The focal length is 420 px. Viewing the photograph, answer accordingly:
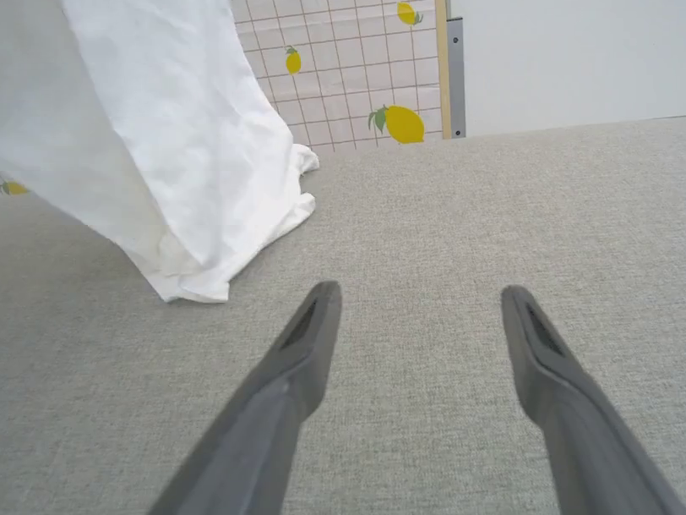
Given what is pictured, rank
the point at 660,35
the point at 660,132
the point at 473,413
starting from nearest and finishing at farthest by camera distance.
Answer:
1. the point at 473,413
2. the point at 660,132
3. the point at 660,35

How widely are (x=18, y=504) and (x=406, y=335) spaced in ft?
0.571

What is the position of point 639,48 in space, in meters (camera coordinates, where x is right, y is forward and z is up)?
(0.722, 0.914, 0.515)

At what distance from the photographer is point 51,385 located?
22.6cm

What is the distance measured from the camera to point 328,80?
860 mm

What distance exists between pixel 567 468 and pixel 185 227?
203 millimetres

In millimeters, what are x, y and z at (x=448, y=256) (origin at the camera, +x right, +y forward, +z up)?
(64, 246, 0)

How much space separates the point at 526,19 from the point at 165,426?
107.7cm

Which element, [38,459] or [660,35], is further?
[660,35]

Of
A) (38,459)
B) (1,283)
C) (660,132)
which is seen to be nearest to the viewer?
(38,459)

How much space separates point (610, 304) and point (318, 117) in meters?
0.805

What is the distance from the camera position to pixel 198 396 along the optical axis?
20.2 centimetres

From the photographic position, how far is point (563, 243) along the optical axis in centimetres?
23.8

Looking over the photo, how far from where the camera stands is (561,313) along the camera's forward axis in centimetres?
19.8

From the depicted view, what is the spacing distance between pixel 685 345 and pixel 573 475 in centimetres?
16.5

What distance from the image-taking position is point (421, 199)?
0.306 m

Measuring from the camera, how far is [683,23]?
87.0cm

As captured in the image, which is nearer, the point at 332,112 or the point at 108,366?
the point at 108,366

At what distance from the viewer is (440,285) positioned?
0.748 feet

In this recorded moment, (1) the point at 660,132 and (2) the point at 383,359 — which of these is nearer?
(2) the point at 383,359

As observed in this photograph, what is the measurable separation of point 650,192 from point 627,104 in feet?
3.169

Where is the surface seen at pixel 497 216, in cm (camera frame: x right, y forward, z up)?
(10.5, 27.3, 2.8)

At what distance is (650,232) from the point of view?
0.234 metres
